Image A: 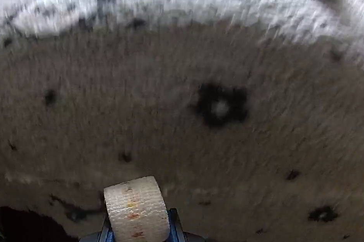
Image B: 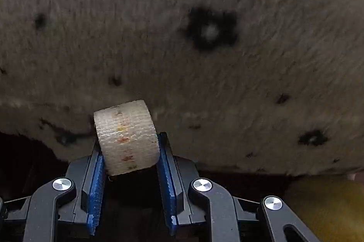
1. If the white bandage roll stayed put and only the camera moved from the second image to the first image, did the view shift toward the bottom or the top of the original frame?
the top
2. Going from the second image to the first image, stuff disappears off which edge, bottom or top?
bottom
